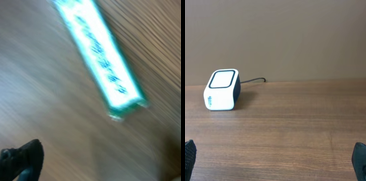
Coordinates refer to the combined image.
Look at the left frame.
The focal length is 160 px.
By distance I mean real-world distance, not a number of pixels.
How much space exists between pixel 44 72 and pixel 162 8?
12.4 centimetres

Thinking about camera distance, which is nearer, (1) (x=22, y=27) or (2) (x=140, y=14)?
(2) (x=140, y=14)

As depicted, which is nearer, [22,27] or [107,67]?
[107,67]

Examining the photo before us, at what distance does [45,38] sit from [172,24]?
0.116 metres

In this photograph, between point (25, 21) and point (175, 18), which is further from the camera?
point (25, 21)

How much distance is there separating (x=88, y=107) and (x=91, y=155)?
5.2cm

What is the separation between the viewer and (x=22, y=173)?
0.278ft

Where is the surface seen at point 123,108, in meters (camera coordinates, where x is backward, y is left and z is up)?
(-0.127, -0.026, -0.015)

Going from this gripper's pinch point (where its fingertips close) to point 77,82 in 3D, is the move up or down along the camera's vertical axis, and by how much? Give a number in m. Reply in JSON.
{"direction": "up", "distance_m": 0.041}

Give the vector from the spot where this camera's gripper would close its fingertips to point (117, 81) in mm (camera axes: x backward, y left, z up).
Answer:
(-30, -5, 41)

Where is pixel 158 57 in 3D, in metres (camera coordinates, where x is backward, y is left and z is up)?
(-0.141, -0.061, 0.030)

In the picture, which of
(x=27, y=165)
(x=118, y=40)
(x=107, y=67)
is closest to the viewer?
(x=27, y=165)

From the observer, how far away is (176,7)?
0.431 feet

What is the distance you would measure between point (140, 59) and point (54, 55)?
8.1cm

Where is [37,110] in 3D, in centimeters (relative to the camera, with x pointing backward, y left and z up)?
(-17.4, 5.2, -2.0)

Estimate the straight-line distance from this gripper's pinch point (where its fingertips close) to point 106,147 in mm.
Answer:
75

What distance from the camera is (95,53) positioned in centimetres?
12.4

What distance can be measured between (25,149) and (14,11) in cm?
13.3

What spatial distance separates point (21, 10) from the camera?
16.2cm

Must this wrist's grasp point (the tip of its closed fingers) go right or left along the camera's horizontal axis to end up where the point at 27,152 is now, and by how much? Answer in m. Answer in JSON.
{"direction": "left", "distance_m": 0.046}

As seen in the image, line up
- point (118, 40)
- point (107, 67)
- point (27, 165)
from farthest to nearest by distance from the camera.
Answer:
point (118, 40) > point (107, 67) > point (27, 165)

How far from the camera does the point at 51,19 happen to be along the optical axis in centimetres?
15.7

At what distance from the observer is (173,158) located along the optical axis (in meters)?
0.151

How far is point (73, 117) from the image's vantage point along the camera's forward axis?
0.167m

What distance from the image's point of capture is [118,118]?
0.157 metres

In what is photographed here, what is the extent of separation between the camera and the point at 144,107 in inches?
5.92

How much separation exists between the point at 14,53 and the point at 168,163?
18.6cm
